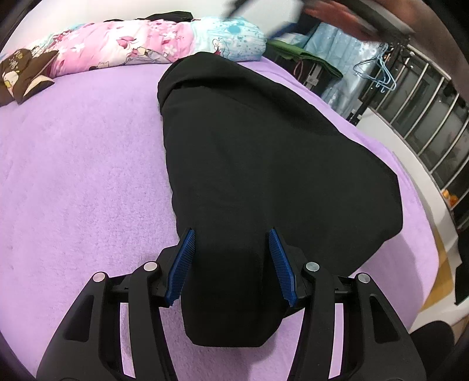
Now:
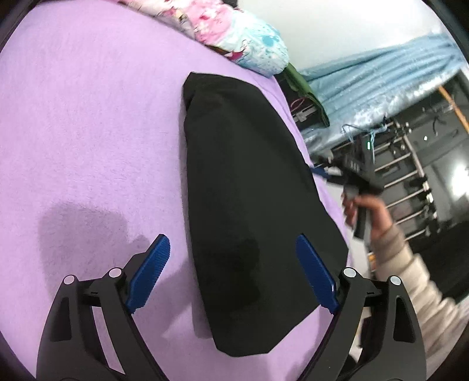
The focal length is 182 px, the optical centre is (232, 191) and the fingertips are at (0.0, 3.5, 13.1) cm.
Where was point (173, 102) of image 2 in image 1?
[154, 111]
